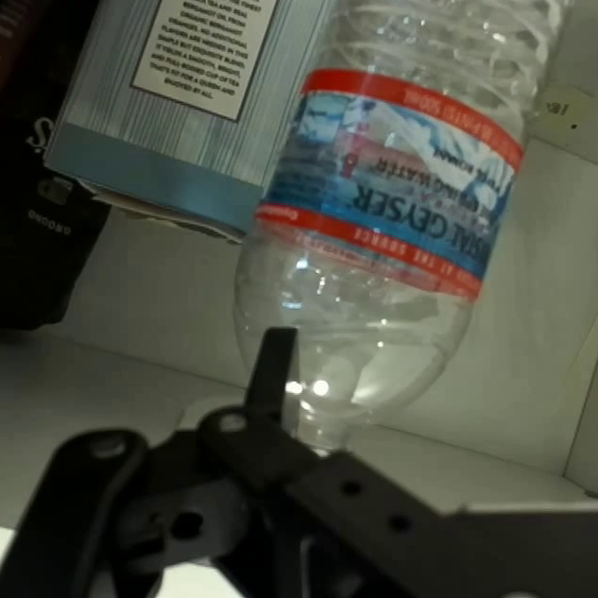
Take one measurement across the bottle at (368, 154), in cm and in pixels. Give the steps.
Physical size ≈ 5.7 cm
Endpoints: (291, 129), (508, 200)
Size in the image = √((508 - 291)² + (200 - 129)²) = 228 px
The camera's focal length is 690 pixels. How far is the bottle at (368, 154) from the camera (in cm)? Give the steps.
Distance = focal length · physical size / size in the image = 690 · 5.7 / 228 = 17.2 cm
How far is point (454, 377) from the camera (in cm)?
44.3
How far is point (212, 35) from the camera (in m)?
0.244
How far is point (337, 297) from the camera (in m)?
0.162
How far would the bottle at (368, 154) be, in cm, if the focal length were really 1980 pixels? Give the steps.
Distance = focal length · physical size / size in the image = 1980 · 5.7 / 228 = 49.5 cm
